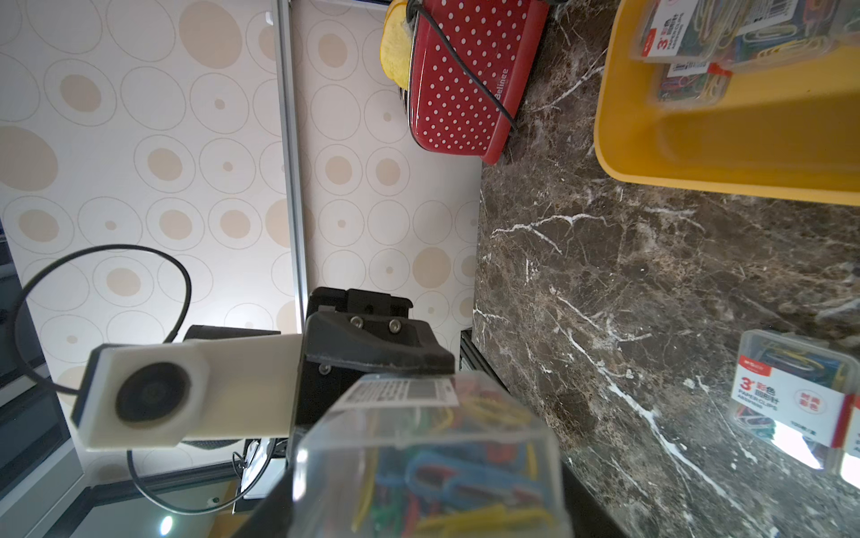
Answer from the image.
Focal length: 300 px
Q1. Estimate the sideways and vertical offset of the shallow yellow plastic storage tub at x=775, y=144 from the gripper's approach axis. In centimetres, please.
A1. It's 24.0 centimetres right and 6.6 centimetres up.

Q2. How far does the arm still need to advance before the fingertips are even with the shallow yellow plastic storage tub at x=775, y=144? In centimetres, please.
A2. About 16.2 centimetres, forward only.

